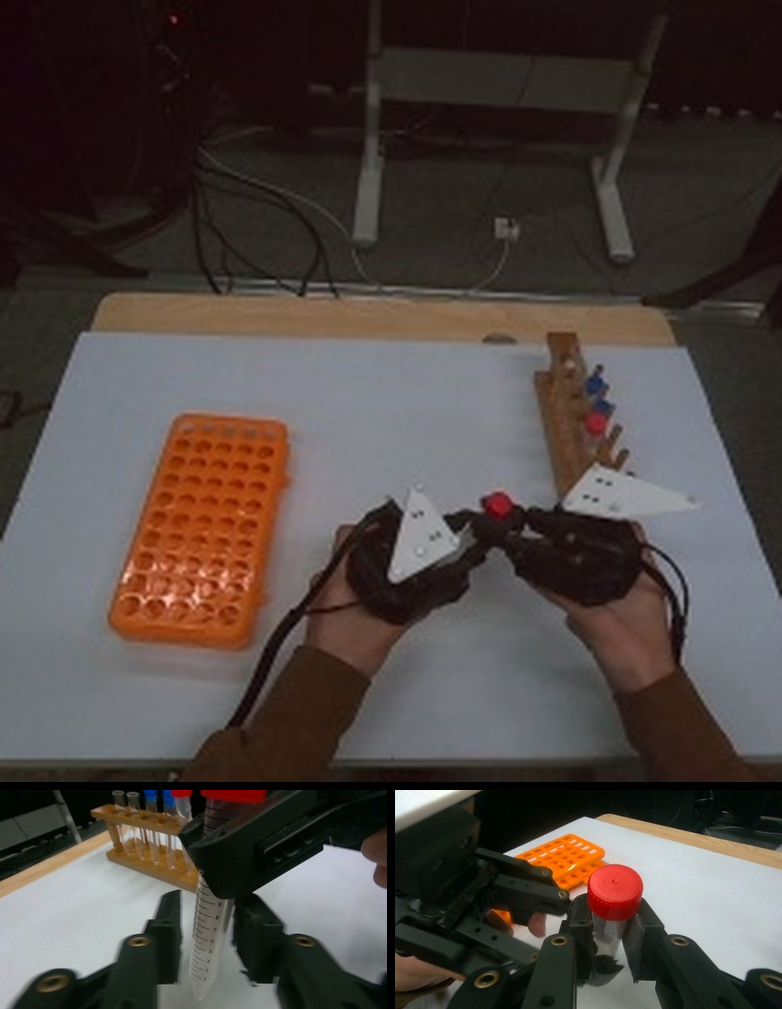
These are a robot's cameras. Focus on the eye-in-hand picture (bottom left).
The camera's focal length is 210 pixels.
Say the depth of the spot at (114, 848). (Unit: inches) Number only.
13.9
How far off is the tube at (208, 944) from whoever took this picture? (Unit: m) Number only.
0.093
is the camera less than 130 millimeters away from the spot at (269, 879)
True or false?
True.
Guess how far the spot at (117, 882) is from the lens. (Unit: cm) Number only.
31.9
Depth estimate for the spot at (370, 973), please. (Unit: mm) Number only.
194
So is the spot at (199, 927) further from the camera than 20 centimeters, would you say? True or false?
False.
